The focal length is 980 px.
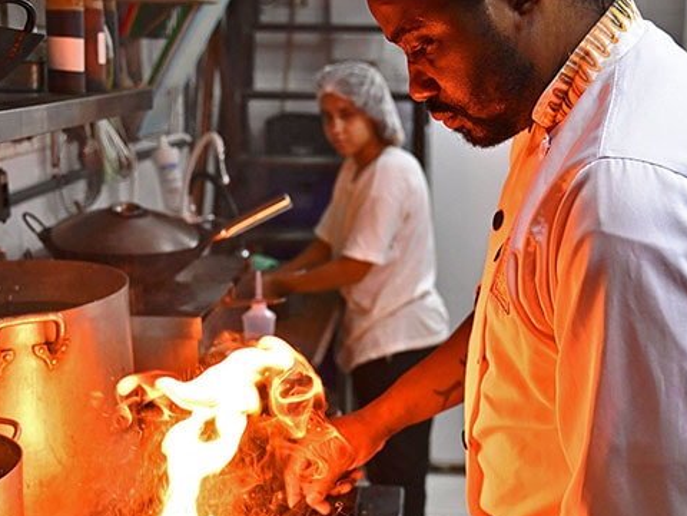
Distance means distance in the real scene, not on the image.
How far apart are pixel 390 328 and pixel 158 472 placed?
1779mm

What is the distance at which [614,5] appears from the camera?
1.13 meters

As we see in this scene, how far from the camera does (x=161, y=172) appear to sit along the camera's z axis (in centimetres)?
327

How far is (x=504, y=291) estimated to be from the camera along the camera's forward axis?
43.9 inches

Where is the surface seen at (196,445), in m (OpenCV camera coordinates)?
(-0.19, 0.25, 1.30)

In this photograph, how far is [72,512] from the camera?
1.38m

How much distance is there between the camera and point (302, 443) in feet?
4.87

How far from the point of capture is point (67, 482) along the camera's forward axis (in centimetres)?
136

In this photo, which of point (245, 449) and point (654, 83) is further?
point (245, 449)

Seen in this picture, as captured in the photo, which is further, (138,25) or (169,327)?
(138,25)

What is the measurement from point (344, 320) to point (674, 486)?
2.42m

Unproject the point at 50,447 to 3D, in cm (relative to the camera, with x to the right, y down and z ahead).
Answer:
(-39, 26, 134)

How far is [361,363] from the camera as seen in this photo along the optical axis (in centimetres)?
324

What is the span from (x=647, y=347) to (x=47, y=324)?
778 millimetres

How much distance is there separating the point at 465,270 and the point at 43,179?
6.84 ft

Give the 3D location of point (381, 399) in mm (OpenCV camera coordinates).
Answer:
(63, 232, 1599)

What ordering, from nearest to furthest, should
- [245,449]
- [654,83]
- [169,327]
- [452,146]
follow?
[654,83] < [245,449] < [169,327] < [452,146]

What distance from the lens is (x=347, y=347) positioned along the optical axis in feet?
10.8

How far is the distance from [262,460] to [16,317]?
1.58 feet

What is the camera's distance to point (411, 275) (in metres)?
3.19

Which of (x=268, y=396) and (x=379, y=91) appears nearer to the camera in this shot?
(x=268, y=396)

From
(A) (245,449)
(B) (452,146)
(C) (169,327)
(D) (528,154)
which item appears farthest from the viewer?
(B) (452,146)

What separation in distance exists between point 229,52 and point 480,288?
345 centimetres
